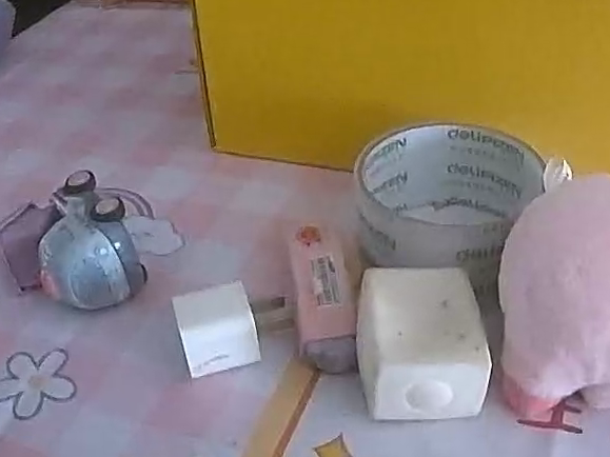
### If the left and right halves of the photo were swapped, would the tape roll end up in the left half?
yes

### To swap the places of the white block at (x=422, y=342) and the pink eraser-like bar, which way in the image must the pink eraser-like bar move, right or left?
right

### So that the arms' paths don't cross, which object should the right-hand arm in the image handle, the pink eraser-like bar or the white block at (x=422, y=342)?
the white block

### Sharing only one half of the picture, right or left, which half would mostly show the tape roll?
right

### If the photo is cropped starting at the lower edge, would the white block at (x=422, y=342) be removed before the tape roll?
yes

